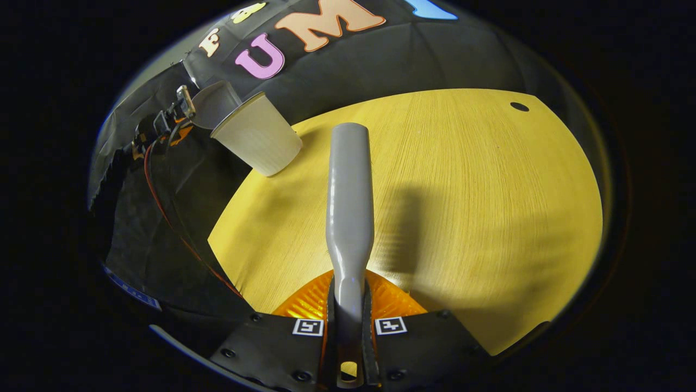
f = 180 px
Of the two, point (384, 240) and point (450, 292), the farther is point (384, 240).
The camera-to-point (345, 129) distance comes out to 12.4 centimeters.
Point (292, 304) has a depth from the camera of 8.9 centimeters.
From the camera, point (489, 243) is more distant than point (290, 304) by 3.2 centimeters.
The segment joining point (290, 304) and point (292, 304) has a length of 0.1 centimeters.
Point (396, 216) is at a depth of 19.2 centimeters.
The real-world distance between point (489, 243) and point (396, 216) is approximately 10.7 centimeters.
